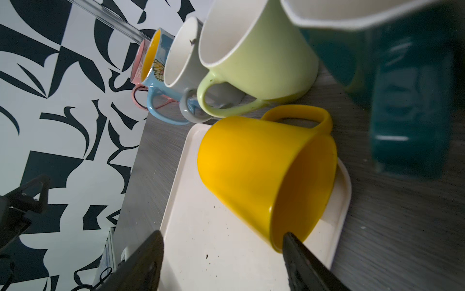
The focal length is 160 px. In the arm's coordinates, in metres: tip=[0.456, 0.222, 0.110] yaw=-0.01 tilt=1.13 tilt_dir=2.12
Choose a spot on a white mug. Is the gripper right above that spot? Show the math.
White mug: pixel (184, 70)
Spot straight below the gripper: (297, 234)
Error right in the image ≈ -0.046 m
Error up in the image ≈ 0.148 m
Image right, in the arm's axes = (cos(yaw), sin(yaw)) = (cos(-0.01), sin(-0.01)) = (1.000, -0.010)
Image up, in the arm's axes = (-sin(yaw), cos(yaw)) = (0.010, 1.000)
Move = error right * image right + error up * image up = -0.046 * (1.000, -0.010) + 0.148 * (0.010, 1.000) = (-0.045, 0.148) m
New position = tip + move = (0.456, 0.222) + (-0.045, 0.148) = (0.411, 0.370) m
Length of the move = sqrt((-0.045)^2 + 0.148^2) = 0.155 m
Lined up (within 0.02 m)? 0.155 >= 0.02, so no
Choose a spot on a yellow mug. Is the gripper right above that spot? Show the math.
Yellow mug: pixel (267, 164)
Spot straight below the gripper: (297, 234)
Error right in the image ≈ 0.026 m, ignoring height (the point only appears left of the landing spot because of the viewpoint)
Error up in the image ≈ 0.038 m
Image right, in the arm's axes = (cos(yaw), sin(yaw)) = (cos(-0.01), sin(-0.01)) = (1.000, -0.010)
Image up, in the arm's axes = (-sin(yaw), cos(yaw)) = (0.010, 1.000)
Move = error right * image right + error up * image up = 0.026 * (1.000, -0.010) + 0.038 * (0.010, 1.000) = (0.026, 0.038) m
New position = tip + move = (0.456, 0.222) + (0.026, 0.038) = (0.482, 0.260) m
Length of the move = sqrt(0.026^2 + 0.038^2) = 0.046 m
Lined up (within 0.02 m)? 0.046 >= 0.02, so no
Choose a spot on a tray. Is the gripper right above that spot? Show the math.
Tray: pixel (217, 256)
Spot straight below the gripper: (297, 234)
Error right in the image ≈ -0.114 m
Error up in the image ≈ -0.029 m
Image right, in the arm's axes = (cos(yaw), sin(yaw)) = (cos(-0.01), sin(-0.01)) = (1.000, -0.010)
Image up, in the arm's axes = (-sin(yaw), cos(yaw)) = (0.010, 1.000)
Move = error right * image right + error up * image up = -0.114 * (1.000, -0.010) + (-0.029) * (0.010, 1.000) = (-0.114, -0.028) m
New position = tip + move = (0.456, 0.222) + (-0.114, -0.028) = (0.342, 0.194) m
Length of the move = sqrt((-0.114)^2 + (-0.028)^2) = 0.117 m
Lined up (within 0.02 m)? 0.117 >= 0.02, so no
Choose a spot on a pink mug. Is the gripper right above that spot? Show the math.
Pink mug: pixel (143, 49)
Spot straight below the gripper: (297, 234)
Error right in the image ≈ -0.186 m
Error up in the image ≈ 0.288 m
Image right, in the arm's axes = (cos(yaw), sin(yaw)) = (cos(-0.01), sin(-0.01)) = (1.000, -0.010)
Image up, in the arm's axes = (-sin(yaw), cos(yaw)) = (0.010, 1.000)
Move = error right * image right + error up * image up = -0.186 * (1.000, -0.010) + 0.288 * (0.010, 1.000) = (-0.183, 0.290) m
New position = tip + move = (0.456, 0.222) + (-0.183, 0.290) = (0.273, 0.512) m
Length of the move = sqrt((-0.183)^2 + 0.290^2) = 0.343 m
Lined up (within 0.02 m)? 0.343 >= 0.02, so no
